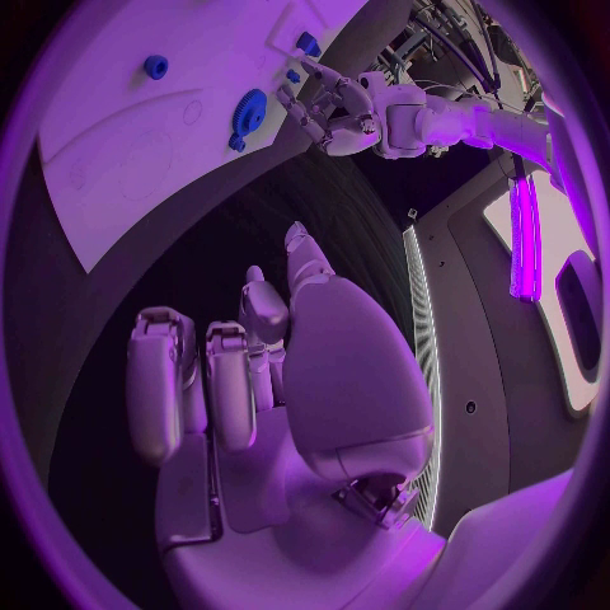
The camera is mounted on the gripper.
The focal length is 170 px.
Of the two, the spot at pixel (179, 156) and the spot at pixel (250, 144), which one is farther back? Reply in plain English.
It's the spot at pixel (250, 144).

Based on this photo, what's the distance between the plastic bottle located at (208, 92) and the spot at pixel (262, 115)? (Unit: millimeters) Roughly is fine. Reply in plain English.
No plastic bottle in view, so I can't say.

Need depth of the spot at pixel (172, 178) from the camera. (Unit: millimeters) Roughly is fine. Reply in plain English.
Somewhere near 153 millimetres.

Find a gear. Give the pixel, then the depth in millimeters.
(244, 117), 176 millimetres

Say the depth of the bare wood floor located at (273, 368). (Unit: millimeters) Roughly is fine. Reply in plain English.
I can't find the bare wood floor in this picture.

